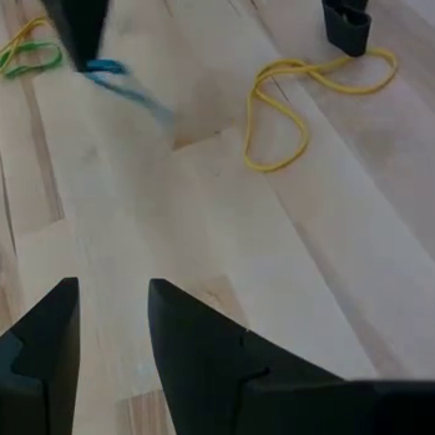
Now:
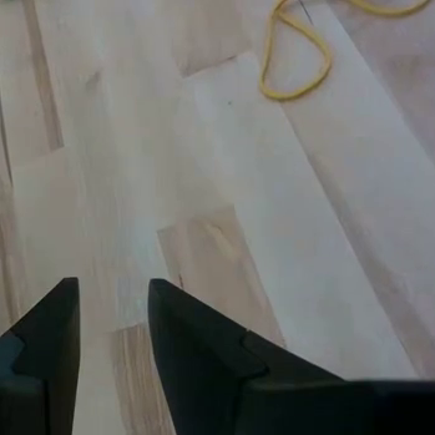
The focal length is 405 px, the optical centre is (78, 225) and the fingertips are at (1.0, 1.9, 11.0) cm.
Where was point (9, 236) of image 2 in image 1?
[14, 307]
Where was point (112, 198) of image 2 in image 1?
[112, 268]
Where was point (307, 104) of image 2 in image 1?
[288, 174]
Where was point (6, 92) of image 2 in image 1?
[9, 167]
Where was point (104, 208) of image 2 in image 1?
[104, 278]
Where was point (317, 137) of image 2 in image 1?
[300, 207]
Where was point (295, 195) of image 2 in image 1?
[285, 263]
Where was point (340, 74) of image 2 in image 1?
[317, 147]
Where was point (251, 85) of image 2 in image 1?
[236, 157]
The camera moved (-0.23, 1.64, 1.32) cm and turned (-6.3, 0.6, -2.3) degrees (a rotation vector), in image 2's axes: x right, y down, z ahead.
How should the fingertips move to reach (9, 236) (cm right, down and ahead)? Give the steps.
Same point in image 1: (14, 307)
Lens distortion: small
Corrected for the turn = (14, 307) rotated by (6.3, -0.6, 2.3) degrees = (8, 259)
Disparity in y = 259 - 236 = 23 px
Pixels from centre = 259 - 225 = 34 px
Depth = (focal length · move down - pixels from centre · move ahead) / disparity = (405 · 1.64 - 34 · 1.32) / 23 = (664.2 - 44.88) / 23 = 619.32 / 23 = 26.9 cm
Right of the camera = (x - centre x) · depth / focal length = (9 - 78) · 26.9 / 405 = -4.6 cm
Down from the camera = (y - centre y) · depth / focal length = (236 - 225) · 26.9 / 405 = 0.7 cm
From the fingertips = (right, down, depth) - fingertips = (-4.6, 0.7, 26.9) - (1.0, 1.9, 11.0) = (-5.6, -1.2, 15.9) cm
Between the fingers? no
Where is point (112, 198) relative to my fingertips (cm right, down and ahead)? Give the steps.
Same point in image 1: (112, 268)
Lens distortion: small
Corrected for the turn = (112, 268) rotated by (6.3, -0.6, 2.3) degrees = (107, 225)
Disparity in y = 225 - 198 = 27 px
Pixels from centre = 225 - 225 = 0 px
Depth = (focal length · move down - pixels from centre · move ahead) / disparity = (405 · 1.64 - 0 · 1.32) / 27 = (664.2 - 0) / 27 = 664.2 / 27 = 24.6 cm
Right of the camera = (x - centre x) · depth / focal length = (112 - 78) · 24.6 / 405 = 2.1 cm
Down from the camera = (y - centre y) · depth / focal length = (198 - 225) · 24.6 / 405 = -1.6 cm
From the fingertips = (right, down, depth) - fingertips = (2.1, -1.6, 24.6) - (1.0, 1.9, 11.0) = (1.1, -3.5, 13.6) cm
Between the fingers? no
